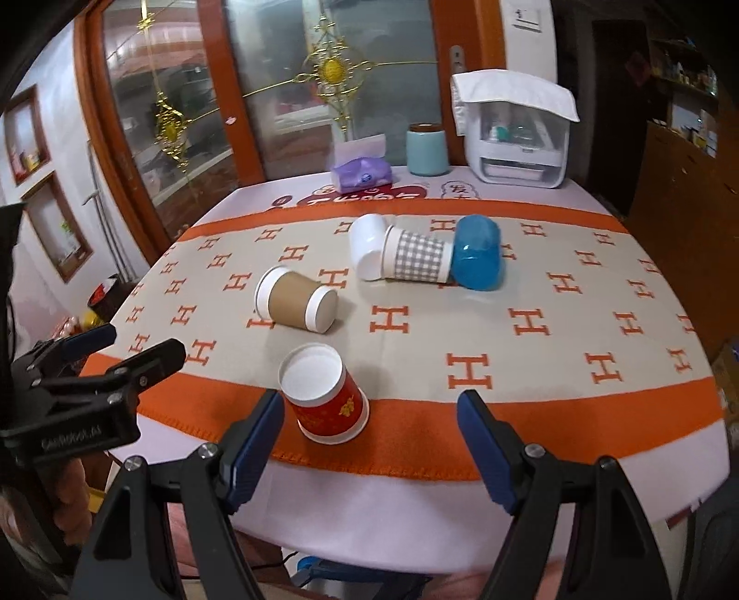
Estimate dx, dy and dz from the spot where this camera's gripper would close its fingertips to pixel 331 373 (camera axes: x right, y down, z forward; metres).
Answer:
(-0.030, 0.005, 0.079)

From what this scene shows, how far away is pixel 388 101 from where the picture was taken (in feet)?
2.099

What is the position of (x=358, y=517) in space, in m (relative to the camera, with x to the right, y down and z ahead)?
(-0.010, 0.167, 0.193)

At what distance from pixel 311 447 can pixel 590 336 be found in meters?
0.346

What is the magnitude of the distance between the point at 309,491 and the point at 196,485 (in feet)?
0.600

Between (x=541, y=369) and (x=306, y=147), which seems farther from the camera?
(x=306, y=147)

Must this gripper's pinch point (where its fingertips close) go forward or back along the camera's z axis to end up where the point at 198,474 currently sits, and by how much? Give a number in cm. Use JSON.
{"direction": "back", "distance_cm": 6.3}

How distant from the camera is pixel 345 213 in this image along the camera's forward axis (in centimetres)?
55.2

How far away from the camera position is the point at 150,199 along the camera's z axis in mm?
950

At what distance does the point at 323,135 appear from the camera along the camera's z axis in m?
0.738

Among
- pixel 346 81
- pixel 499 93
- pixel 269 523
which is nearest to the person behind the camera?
pixel 269 523

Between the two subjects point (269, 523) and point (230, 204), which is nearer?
point (269, 523)

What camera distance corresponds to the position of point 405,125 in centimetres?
69.3

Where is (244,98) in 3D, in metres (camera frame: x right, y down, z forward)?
(-0.399, -0.697, 0.625)

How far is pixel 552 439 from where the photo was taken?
0.681ft

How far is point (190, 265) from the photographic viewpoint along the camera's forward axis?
518 mm

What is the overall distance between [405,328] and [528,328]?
15.0 cm

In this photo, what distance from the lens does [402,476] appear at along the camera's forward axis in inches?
8.39

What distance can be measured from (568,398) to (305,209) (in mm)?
604

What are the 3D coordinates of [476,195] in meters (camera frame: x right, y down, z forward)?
(0.236, -0.271, 0.555)

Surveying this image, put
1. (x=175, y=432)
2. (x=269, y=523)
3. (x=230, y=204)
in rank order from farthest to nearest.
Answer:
1. (x=230, y=204)
2. (x=175, y=432)
3. (x=269, y=523)

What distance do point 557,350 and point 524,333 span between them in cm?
4.6

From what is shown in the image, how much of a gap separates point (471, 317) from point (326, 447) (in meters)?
0.219

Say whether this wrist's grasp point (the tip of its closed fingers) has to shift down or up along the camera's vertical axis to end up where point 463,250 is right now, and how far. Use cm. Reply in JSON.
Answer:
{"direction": "up", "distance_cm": 12.0}

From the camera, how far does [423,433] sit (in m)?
0.238

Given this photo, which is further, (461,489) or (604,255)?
(604,255)

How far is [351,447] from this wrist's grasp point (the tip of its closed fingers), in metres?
0.137
